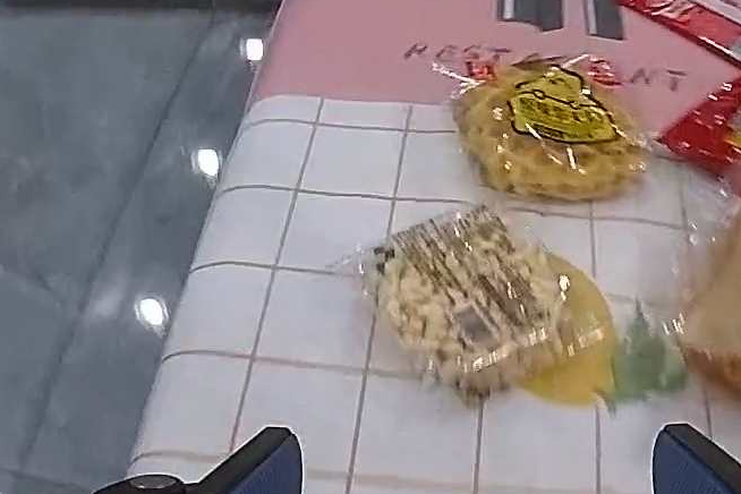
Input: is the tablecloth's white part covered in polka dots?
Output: no, it has a grid of lines
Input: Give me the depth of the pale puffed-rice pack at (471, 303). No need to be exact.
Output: 34 cm
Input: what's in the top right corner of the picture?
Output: shiny red packaging
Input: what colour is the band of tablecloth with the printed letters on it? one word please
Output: pink
